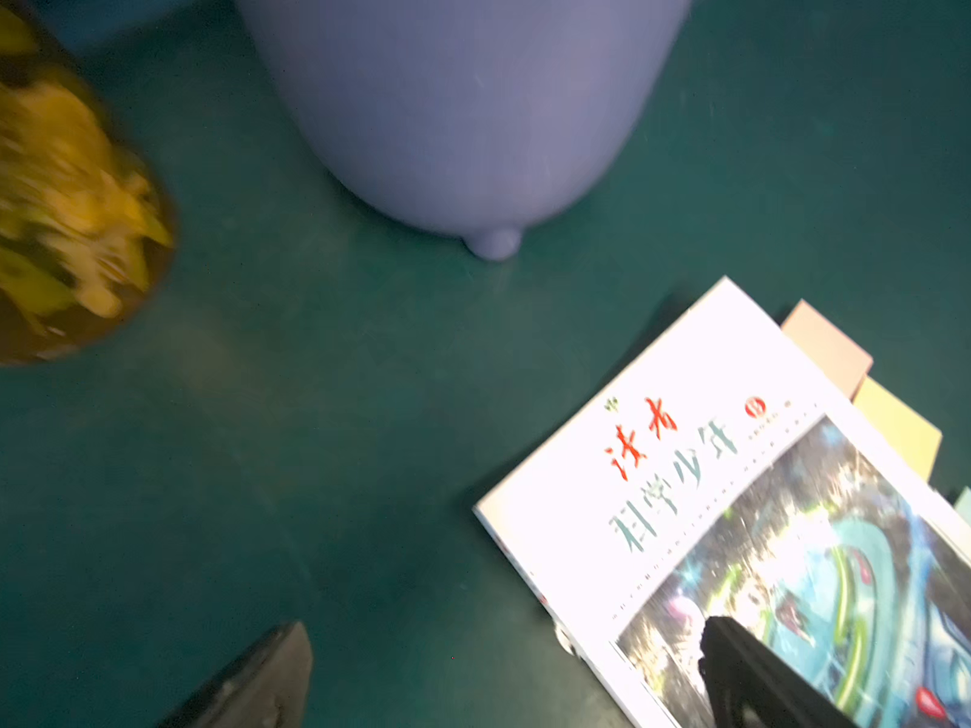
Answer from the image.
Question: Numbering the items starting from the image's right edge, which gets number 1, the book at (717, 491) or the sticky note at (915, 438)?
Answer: The sticky note

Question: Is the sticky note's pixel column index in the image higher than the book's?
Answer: Yes

